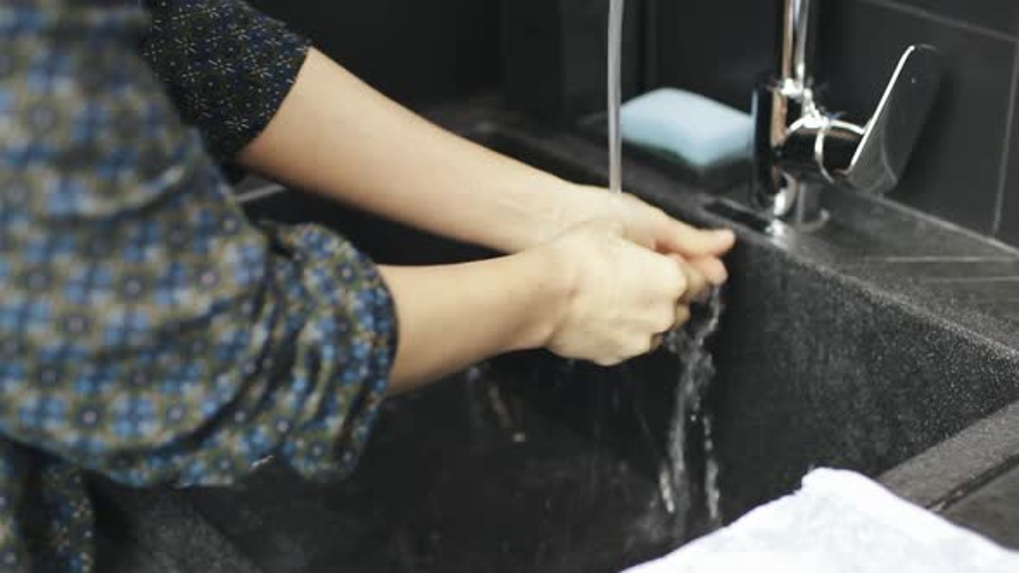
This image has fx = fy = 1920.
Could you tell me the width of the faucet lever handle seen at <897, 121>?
Looks like 0.03 m.
